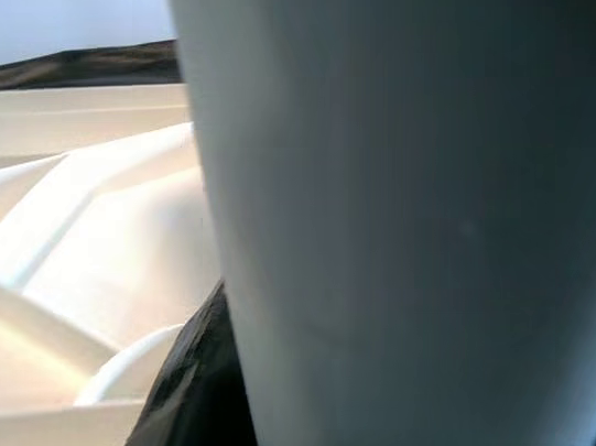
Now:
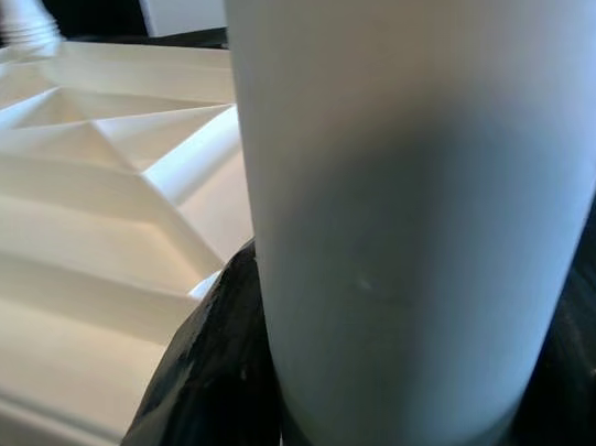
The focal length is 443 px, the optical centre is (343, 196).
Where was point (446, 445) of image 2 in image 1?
out of view
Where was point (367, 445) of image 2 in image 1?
out of view
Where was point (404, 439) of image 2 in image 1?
out of view
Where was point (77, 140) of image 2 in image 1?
out of view
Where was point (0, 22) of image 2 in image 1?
out of view
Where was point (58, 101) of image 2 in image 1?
out of view
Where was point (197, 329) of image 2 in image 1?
on the gripper
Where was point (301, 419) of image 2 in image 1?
out of view
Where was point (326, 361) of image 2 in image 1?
out of view
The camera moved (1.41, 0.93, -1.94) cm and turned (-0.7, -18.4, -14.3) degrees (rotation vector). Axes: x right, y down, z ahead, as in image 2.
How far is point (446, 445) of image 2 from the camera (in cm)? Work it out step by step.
In image 1: out of view, so can't triangulate
Depth ≈ 5.6 cm
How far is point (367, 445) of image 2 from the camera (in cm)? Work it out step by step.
In image 1: out of view, so can't triangulate
Depth ≈ 5.7 cm
